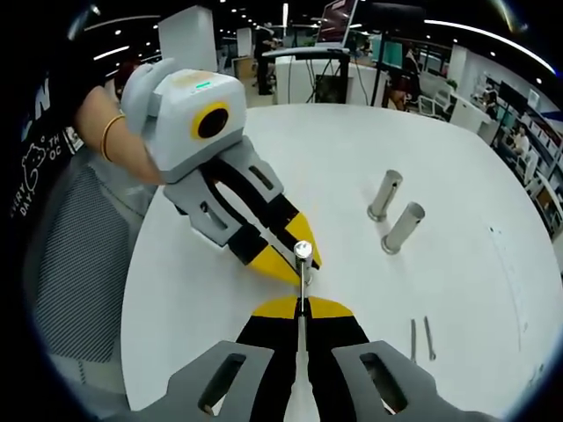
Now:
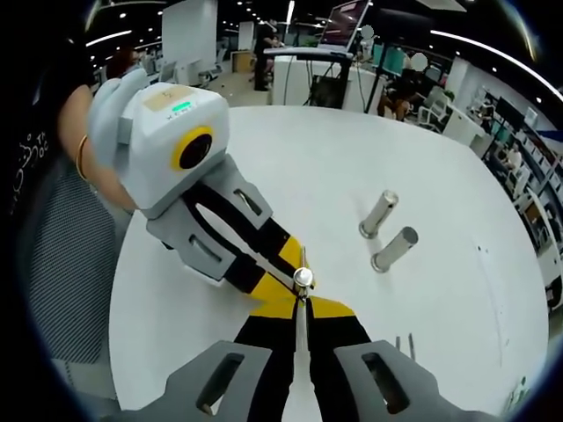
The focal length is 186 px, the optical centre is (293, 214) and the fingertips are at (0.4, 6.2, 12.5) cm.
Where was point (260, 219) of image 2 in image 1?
[271, 193]
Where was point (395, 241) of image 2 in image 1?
[402, 218]
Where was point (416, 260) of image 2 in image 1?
[426, 240]
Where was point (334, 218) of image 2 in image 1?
[342, 203]
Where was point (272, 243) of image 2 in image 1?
[280, 218]
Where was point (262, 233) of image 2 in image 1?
[271, 207]
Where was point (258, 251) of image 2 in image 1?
[267, 226]
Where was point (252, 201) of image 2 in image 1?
[264, 177]
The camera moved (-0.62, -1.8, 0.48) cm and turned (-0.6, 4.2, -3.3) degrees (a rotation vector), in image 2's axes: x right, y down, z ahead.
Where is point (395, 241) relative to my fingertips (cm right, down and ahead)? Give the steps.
Same point in image 1: (402, 218)
Lens distortion: too large to triangulate
Depth ~ 15.7 cm
Right of the camera ~ 9.7 cm
Down from the camera ~ 2.6 cm
Offset = (right, down, depth) - fingertips = (9.7, 2.6, 15.7) - (0.4, 6.2, 12.5) = (9.3, -3.6, 3.2) cm
Between the fingers? no
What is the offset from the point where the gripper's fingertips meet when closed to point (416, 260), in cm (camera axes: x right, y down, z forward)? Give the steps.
Same point in image 1: (426, 240)
Lens distortion: too large to triangulate
Depth ~ 19.8 cm
Right of the camera ~ 15.9 cm
Down from the camera ~ 6.0 cm
Offset = (right, down, depth) - fingertips = (15.9, 6.0, 19.8) - (0.4, 6.2, 12.5) = (15.5, -0.2, 7.3) cm
Between the fingers? no
